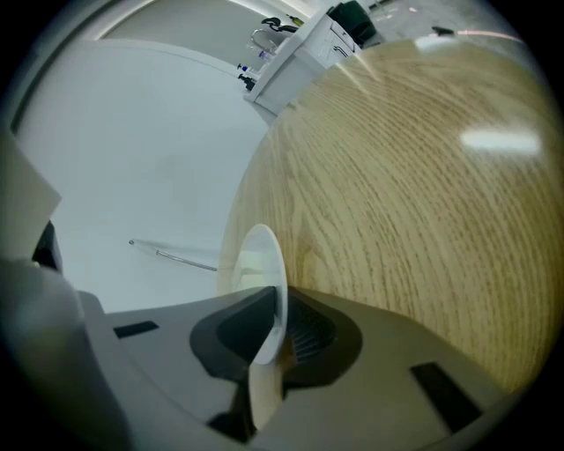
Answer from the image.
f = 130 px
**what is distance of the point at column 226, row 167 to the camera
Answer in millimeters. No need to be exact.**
660 millimetres.

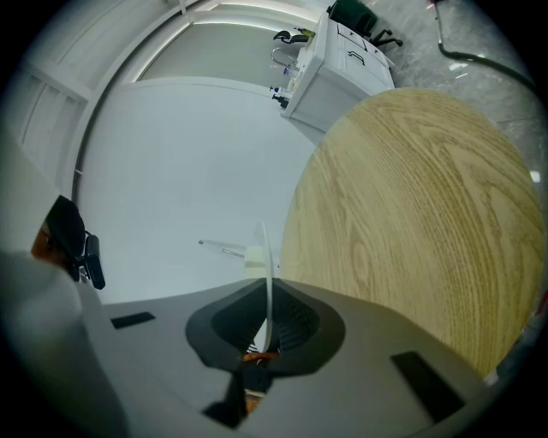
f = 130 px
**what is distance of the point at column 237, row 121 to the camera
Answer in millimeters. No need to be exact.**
689 millimetres.

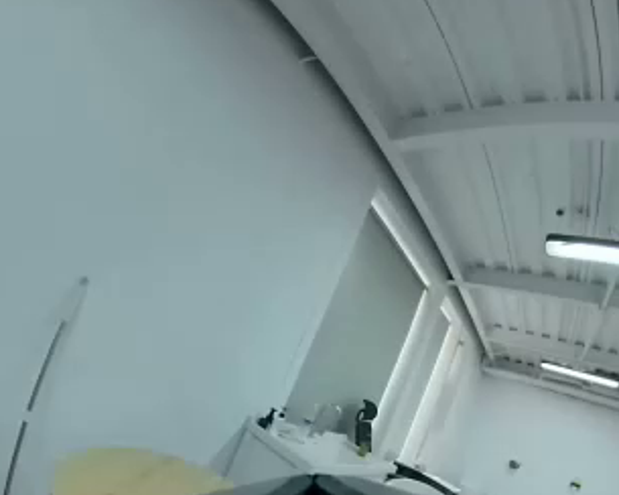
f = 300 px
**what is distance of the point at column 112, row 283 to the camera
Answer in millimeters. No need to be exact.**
1014 millimetres.

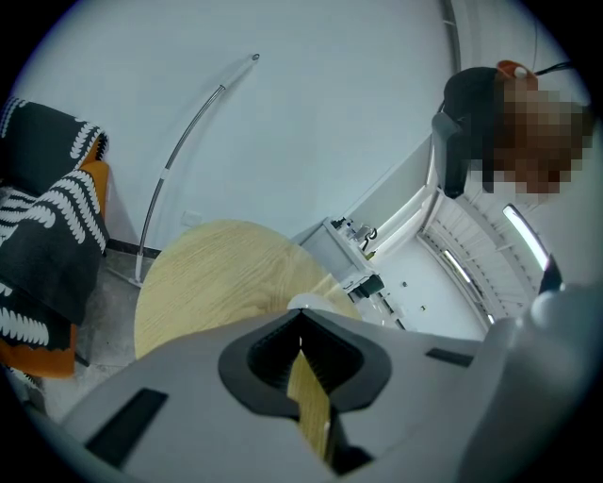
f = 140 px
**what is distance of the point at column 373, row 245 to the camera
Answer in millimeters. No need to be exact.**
2402 millimetres.

